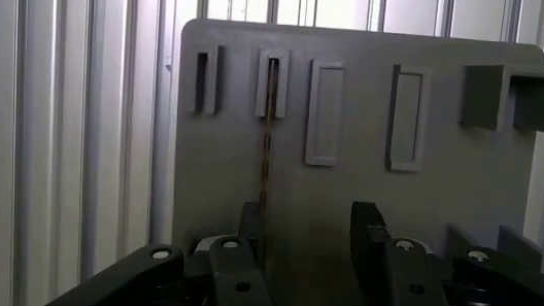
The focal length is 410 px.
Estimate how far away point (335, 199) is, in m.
0.233
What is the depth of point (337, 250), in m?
0.236
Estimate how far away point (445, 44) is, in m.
0.226
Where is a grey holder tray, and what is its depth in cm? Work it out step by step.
Location: (412, 125)
Edge pixels: (176, 162), (527, 189)
Span in the image = sqrt((527 - 176)**2 + (189 - 162)**2) = 352 px
True span ~ 20.4 cm
Distance = focal length * true span / span in the image = 410 * 20.4 / 352 = 23.8 cm
